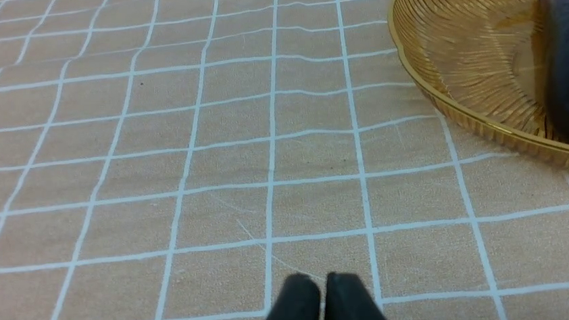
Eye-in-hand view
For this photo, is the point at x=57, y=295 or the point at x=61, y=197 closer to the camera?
The point at x=57, y=295 is in front.
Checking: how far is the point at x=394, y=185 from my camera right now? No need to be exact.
Somewhere near 30 cm.
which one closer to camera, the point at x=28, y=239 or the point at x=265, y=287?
the point at x=265, y=287
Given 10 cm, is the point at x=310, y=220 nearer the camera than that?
No
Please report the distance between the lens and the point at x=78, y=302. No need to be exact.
Its depth is about 28 cm.
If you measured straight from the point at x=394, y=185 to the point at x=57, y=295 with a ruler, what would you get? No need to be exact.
My estimate is 17 cm.
